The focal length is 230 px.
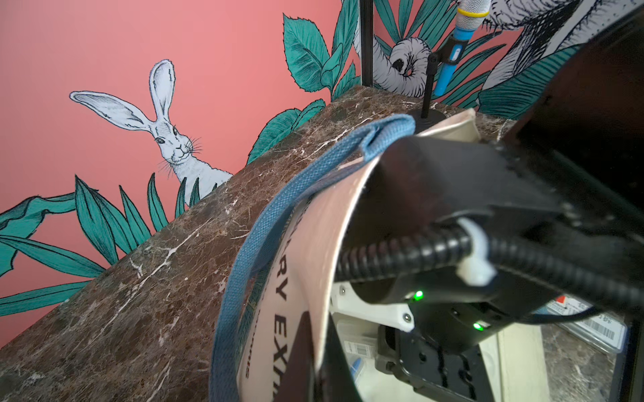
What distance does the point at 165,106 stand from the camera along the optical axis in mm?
455

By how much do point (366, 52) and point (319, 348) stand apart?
924mm

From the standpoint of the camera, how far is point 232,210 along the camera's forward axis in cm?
53.7

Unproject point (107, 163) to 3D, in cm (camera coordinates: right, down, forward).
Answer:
(-39.5, -5.5, 42.6)

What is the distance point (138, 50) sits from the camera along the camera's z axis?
39.2 cm

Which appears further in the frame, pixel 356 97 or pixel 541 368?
pixel 356 97

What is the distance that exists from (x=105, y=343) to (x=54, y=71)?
41.9cm

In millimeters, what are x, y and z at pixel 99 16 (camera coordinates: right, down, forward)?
(-335, -257, 347)

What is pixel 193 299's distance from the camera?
0.411 m

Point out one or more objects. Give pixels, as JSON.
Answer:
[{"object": "blue strap", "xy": [244, 260]}]

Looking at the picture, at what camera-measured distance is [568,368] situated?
0.876 feet

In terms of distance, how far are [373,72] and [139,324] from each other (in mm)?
985

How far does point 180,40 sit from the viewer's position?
429mm

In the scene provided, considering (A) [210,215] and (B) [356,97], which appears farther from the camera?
(B) [356,97]

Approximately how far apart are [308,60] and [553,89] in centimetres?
66.8

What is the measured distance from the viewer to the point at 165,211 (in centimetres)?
53.5

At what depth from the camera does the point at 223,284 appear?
41.9 cm

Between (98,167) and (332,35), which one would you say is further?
(332,35)
